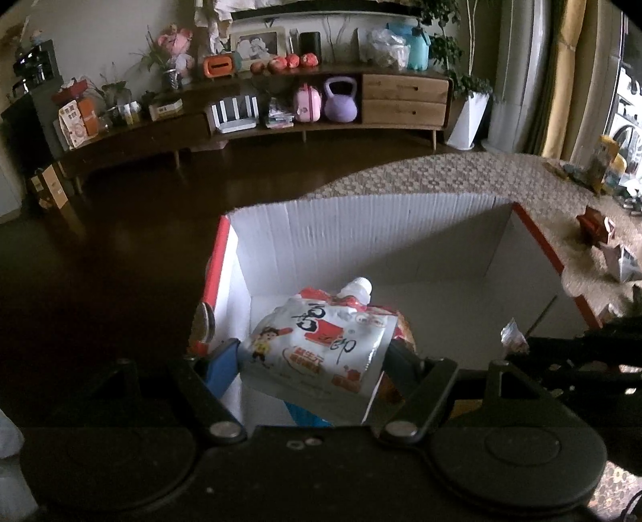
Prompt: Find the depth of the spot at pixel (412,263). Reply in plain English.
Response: Approximately 0.3 m.

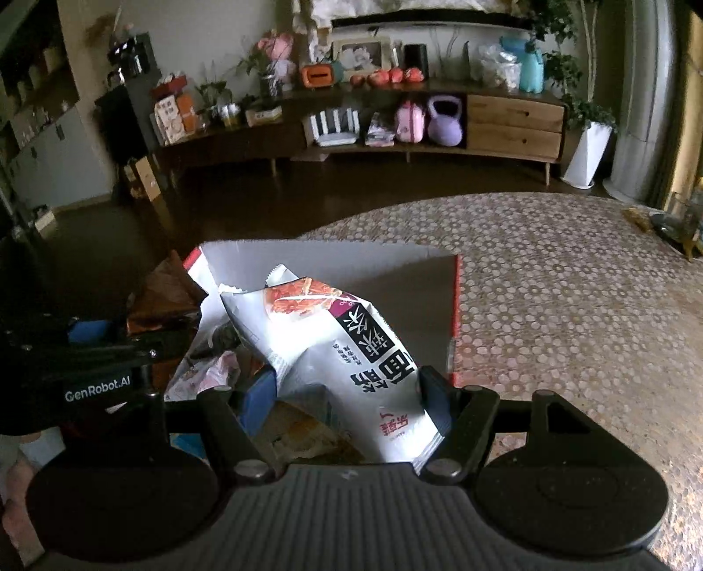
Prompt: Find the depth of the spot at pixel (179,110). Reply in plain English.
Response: Approximately 1.8 m.

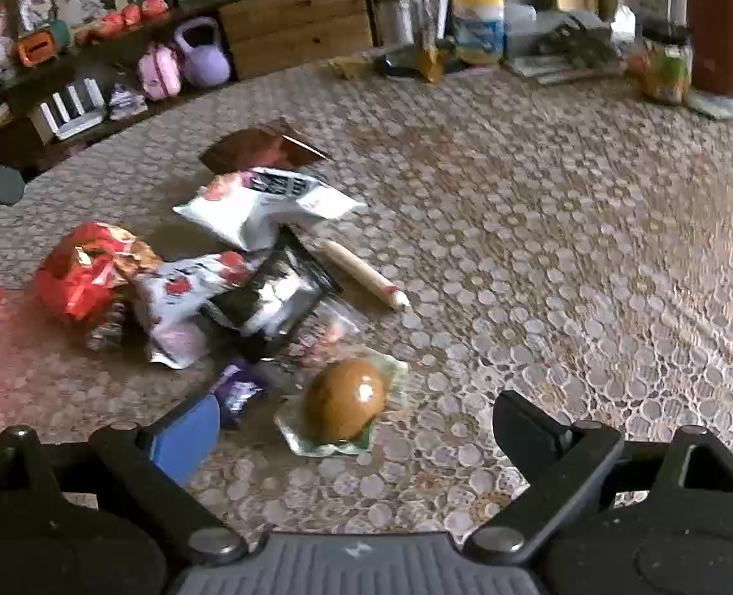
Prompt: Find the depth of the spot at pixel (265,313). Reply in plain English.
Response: Approximately 0.3 m.

